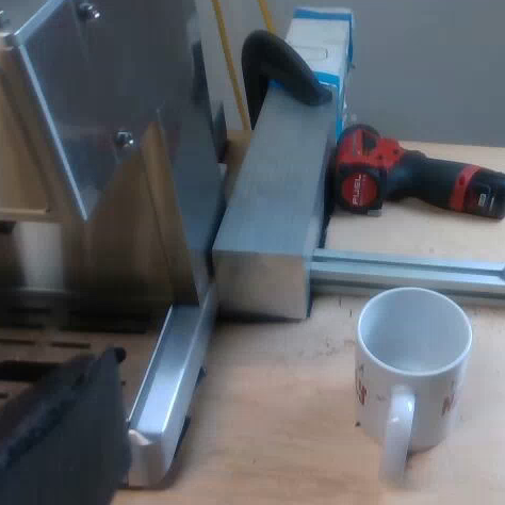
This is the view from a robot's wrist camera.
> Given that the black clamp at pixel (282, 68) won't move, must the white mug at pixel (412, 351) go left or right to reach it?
left
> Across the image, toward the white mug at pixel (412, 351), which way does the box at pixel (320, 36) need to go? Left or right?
right
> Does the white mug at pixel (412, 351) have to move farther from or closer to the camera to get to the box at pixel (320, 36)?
farther
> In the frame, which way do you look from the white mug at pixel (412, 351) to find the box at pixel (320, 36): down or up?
up
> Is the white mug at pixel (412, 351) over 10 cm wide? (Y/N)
N
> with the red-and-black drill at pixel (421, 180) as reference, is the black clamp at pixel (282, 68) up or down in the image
up
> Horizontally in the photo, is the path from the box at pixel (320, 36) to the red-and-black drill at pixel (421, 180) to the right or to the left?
right
